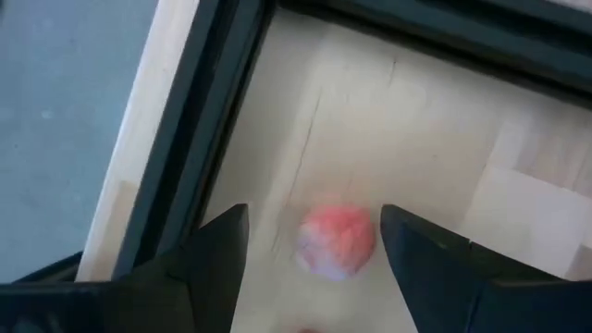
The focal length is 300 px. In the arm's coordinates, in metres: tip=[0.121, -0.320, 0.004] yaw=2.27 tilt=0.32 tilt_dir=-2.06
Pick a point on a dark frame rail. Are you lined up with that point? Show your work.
Dark frame rail: at (199, 111)
Going straight down, the gripper lands at: (325, 212)
Gap right in the picture ~ -0.042 m
Gap up in the picture ~ 0.037 m
Picture right, in the arm's axes = (cos(yaw), sin(yaw)) = (cos(2.27), sin(2.27)) = (-0.644, 0.765)
Picture up, in the arm's axes = (-sin(yaw), cos(yaw)) = (-0.765, -0.644)
Move = gap right * picture right + gap up * picture up = -0.042 * (-0.644, 0.765) + 0.037 * (-0.765, -0.644) = (-0.001, -0.056) m
New position = tip + move = (0.121, -0.320) + (-0.001, -0.056) = (0.120, -0.376) m
Length of the move = sqrt((-0.001)**2 + (-0.056)**2) = 0.056 m
Lined up (within 0.02 m)? 0.056 >= 0.02, so no
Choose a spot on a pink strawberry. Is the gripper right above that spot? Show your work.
Pink strawberry: at (338, 240)
Going straight down, the gripper lands at: (325, 212)
Gap right in the picture ~ 0.005 m
Gap up in the picture ~ -0.009 m
Picture right, in the arm's axes = (cos(yaw), sin(yaw)) = (cos(2.27), sin(2.27)) = (-0.644, 0.765)
Picture up, in the arm's axes = (-sin(yaw), cos(yaw)) = (-0.765, -0.644)
Move = gap right * picture right + gap up * picture up = 0.005 * (-0.644, 0.765) + (-0.009) * (-0.765, -0.644) = (0.004, 0.010) m
New position = tip + move = (0.121, -0.320) + (0.004, 0.010) = (0.125, -0.310) m
Length of the move = sqrt(0.004**2 + 0.010**2) = 0.011 m
Lined up (within 0.02 m)? 0.011 < 0.02, so yes
